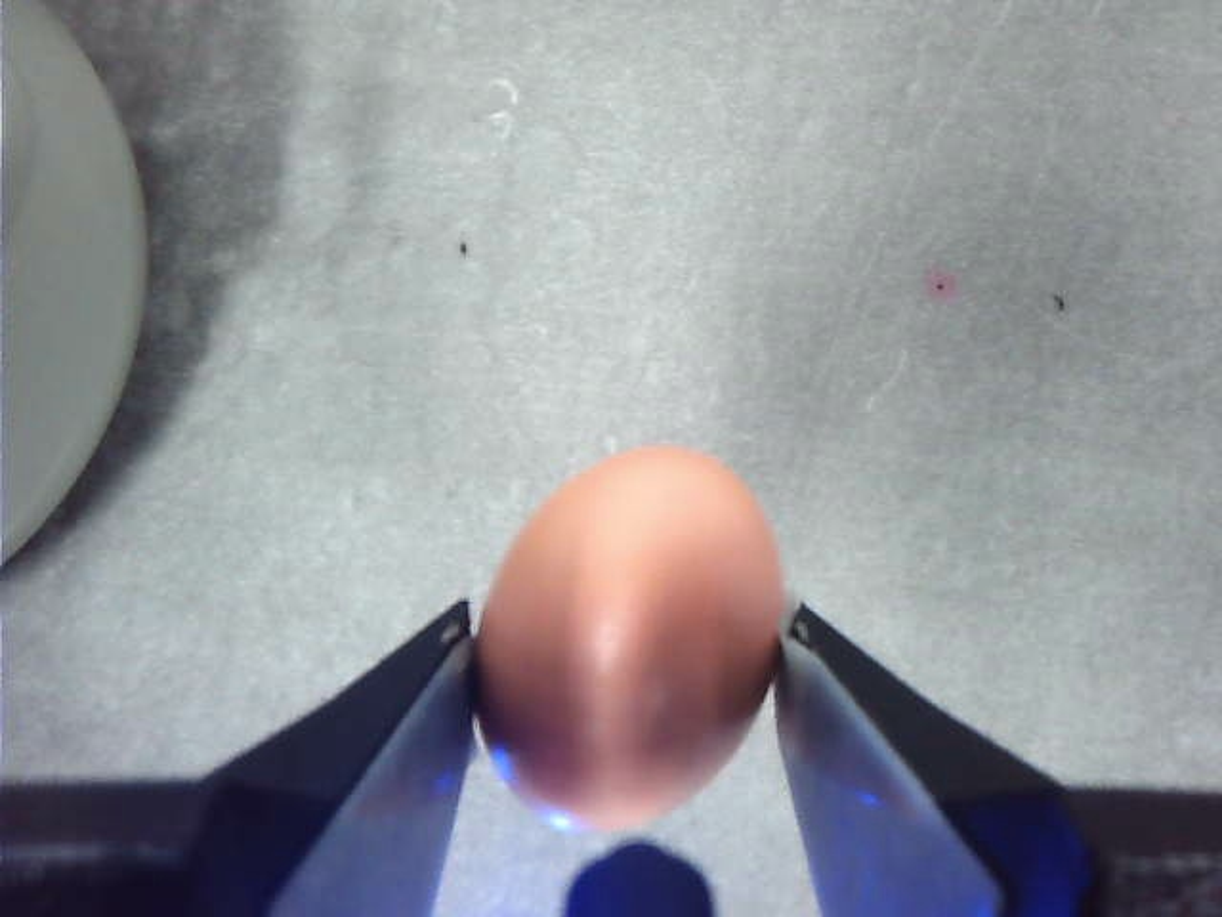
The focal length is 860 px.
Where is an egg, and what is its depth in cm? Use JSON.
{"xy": [631, 648], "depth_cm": 10.4}
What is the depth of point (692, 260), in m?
0.29
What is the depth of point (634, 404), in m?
0.28
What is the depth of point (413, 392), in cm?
29.0
